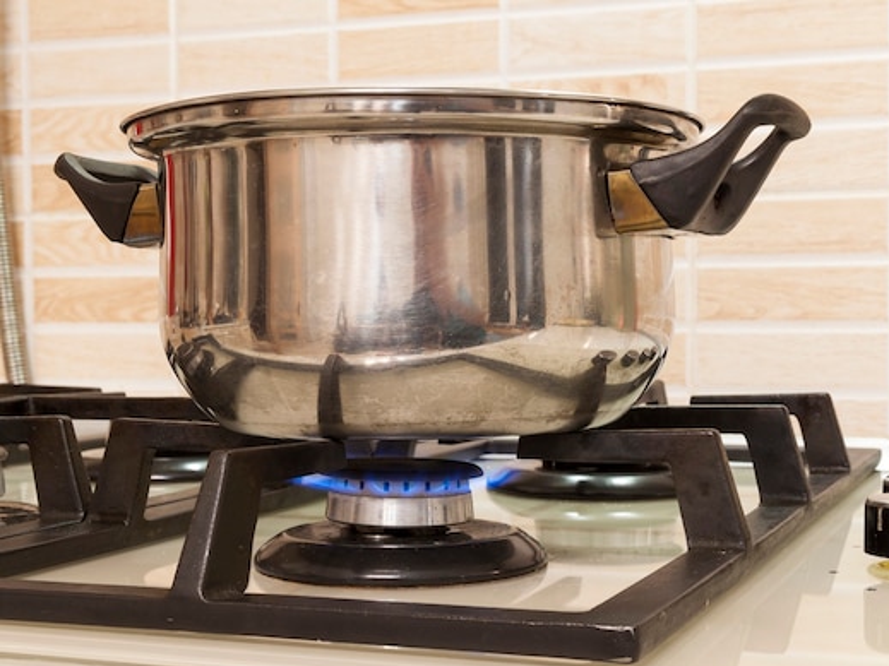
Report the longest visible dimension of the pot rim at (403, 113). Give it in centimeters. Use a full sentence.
The maximum extent of the pot rim at (403, 113) is roughly 21.6 centimeters.

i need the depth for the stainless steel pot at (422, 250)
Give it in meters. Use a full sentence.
In camera coordinates, the stainless steel pot at (422, 250) has a depth of 0.787 meters.

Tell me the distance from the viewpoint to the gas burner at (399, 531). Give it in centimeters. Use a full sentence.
The distance from the camera to the gas burner at (399, 531) is 82.4 centimeters.

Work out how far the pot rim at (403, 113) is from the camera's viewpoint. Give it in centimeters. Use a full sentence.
The pot rim at (403, 113) has a depth from the camera of 77.9 centimeters.

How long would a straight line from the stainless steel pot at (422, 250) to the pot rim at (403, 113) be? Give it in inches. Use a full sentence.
The Euclidean distance from the stainless steel pot at (422, 250) to the pot rim at (403, 113) measures 2.0 inches.

